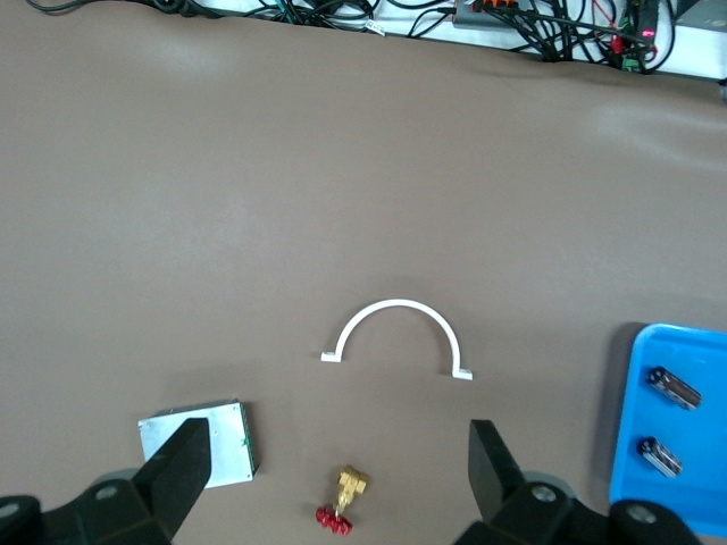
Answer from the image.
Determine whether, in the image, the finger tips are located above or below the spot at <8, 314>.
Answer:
below
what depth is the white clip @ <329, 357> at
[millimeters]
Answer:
568
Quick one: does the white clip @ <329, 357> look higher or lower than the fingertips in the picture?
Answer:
higher
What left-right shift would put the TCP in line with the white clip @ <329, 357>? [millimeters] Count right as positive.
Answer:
-38
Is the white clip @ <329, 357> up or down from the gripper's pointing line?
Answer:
down
